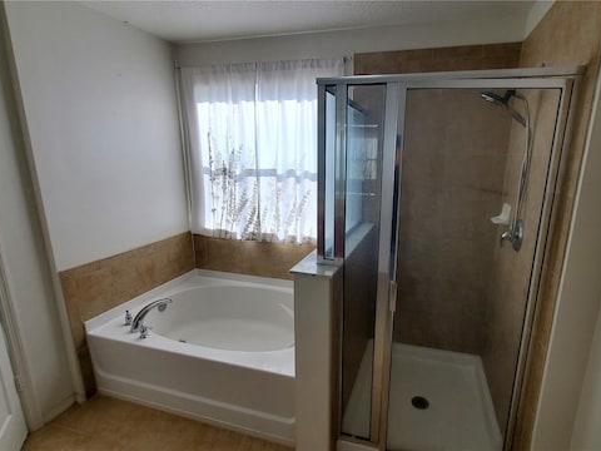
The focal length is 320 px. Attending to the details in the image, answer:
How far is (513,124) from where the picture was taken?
5.47ft

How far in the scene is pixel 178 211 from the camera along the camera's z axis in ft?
9.29

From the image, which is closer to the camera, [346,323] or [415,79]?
[415,79]

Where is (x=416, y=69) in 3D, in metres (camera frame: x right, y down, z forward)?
(0.79, -1.04, 2.06)

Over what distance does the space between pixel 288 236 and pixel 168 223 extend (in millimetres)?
1008

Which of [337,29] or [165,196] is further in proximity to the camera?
[165,196]

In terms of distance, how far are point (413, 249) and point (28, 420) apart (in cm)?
247

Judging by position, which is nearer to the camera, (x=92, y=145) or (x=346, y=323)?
(x=346, y=323)

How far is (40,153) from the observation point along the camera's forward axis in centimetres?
184

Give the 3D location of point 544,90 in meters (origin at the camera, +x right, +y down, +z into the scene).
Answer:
(1.01, -0.56, 1.21)

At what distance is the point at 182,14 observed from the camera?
2.04m

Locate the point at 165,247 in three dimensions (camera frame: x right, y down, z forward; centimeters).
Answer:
(-108, 18, 272)

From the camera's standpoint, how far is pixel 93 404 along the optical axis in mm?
2156

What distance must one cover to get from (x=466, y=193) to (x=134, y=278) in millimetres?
2395

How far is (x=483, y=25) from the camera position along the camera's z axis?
1868 millimetres

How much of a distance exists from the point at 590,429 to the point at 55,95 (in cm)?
289

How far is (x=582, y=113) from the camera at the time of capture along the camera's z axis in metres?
1.00

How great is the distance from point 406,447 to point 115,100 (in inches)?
107

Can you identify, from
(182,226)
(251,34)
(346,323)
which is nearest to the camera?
(346,323)

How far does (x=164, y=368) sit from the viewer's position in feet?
6.51

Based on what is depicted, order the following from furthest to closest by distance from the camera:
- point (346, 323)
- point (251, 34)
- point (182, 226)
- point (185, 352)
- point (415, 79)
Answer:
point (182, 226) → point (251, 34) → point (185, 352) → point (346, 323) → point (415, 79)

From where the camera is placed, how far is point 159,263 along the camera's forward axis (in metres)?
2.67

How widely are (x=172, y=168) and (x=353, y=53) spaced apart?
5.52 feet
